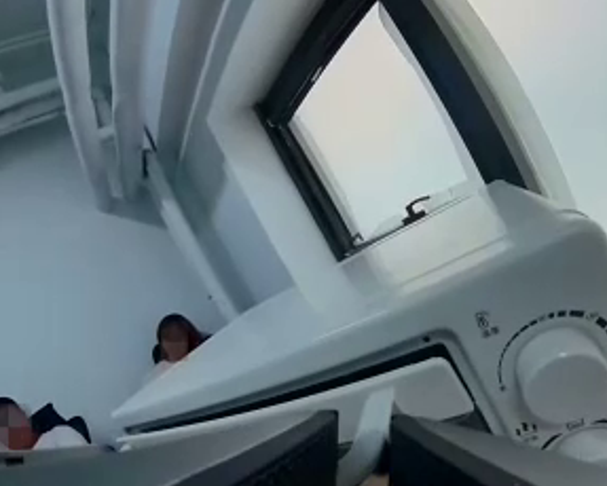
- Okay, the control knobs at pixel (557, 358) versus the surface at (193, 123): which one's closer to the camera?
a. the control knobs at pixel (557, 358)
b. the surface at (193, 123)
- a
- Say whether the surface at (440, 326) is located less than 0.06 m from the camera that shot this.
a. Yes
b. No
- b
- What depth does the camera see the surface at (326, 225) at?
a. 1.5 m
b. 2.4 m
- a
- Which is closer to where the photo was taken from, the surface at (144, 377) or the surface at (322, 129)?
a. the surface at (322, 129)
b. the surface at (144, 377)
- a
- How far from the camera would you say the surface at (297, 47) is?
a. 1.2 m
b. 2.1 m
c. 3.9 m
d. 0.6 m
- a
- What's the camera's distance to the surface at (318, 132)?
a. 0.7 m
b. 0.3 m
c. 1.4 m
d. 0.2 m
- c
